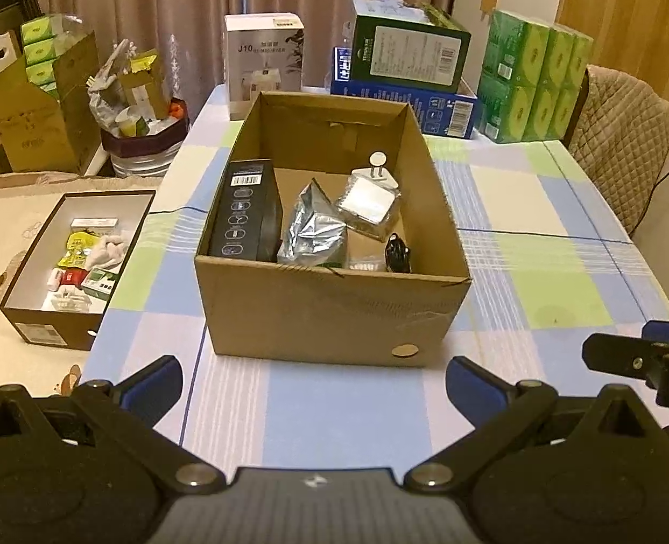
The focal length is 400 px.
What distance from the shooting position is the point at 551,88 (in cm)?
68.0

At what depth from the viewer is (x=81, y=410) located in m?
0.074

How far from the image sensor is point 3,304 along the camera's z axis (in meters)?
0.550

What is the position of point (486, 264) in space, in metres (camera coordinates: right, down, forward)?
(0.200, -0.010, 0.501)

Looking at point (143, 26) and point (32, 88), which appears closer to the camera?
point (32, 88)

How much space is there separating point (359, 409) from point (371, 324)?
8.5 centimetres

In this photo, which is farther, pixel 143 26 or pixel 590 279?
pixel 143 26

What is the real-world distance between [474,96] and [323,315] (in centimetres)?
58.0

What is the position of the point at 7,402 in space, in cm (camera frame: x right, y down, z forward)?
(-7.6, 3.1, 6.7)

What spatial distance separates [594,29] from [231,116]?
2.863 ft

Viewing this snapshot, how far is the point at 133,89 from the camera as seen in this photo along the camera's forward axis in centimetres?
100.5

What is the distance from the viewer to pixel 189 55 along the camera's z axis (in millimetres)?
1469

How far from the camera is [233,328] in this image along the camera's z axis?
0.335 metres

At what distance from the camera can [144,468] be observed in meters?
0.060

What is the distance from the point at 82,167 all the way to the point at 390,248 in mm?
1101

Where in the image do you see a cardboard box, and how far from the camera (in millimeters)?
(326, 314), 319 millimeters

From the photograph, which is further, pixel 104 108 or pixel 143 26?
pixel 143 26

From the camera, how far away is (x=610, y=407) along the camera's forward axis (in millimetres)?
73
